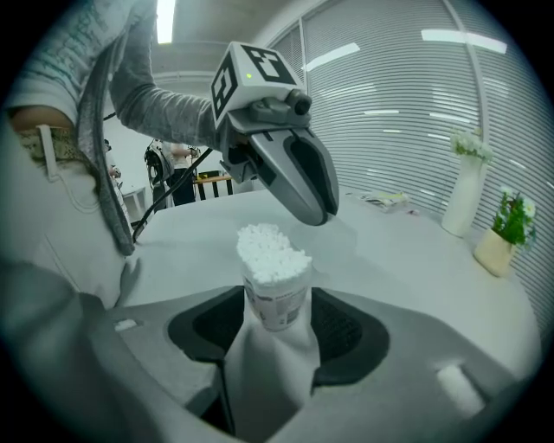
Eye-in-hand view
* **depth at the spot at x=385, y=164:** 0.59 metres
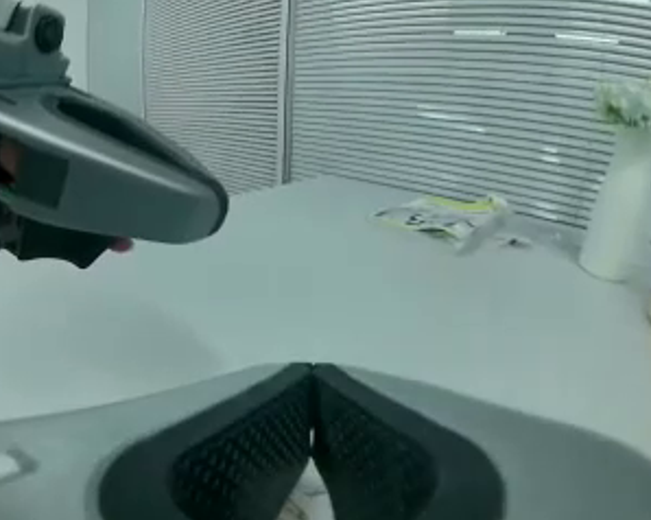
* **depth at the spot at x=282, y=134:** 1.13 metres
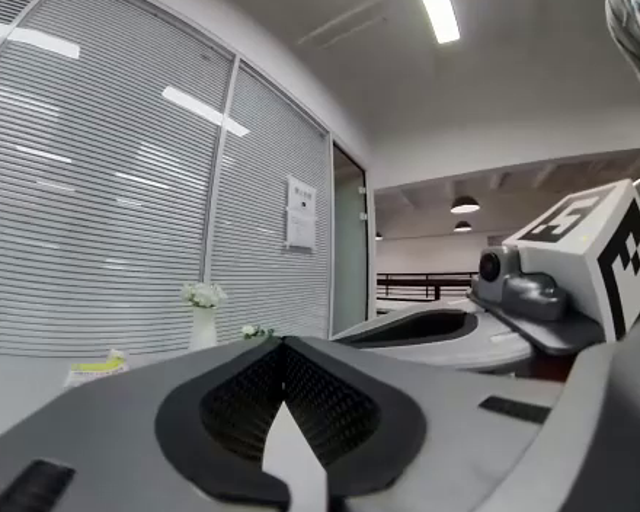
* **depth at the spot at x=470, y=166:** 2.17 metres
